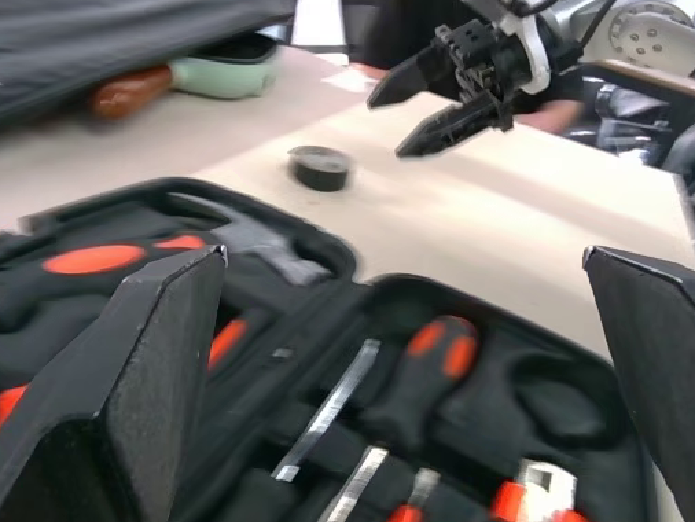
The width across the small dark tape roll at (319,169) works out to 0.050m.
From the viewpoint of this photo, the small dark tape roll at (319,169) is 0.424m away.
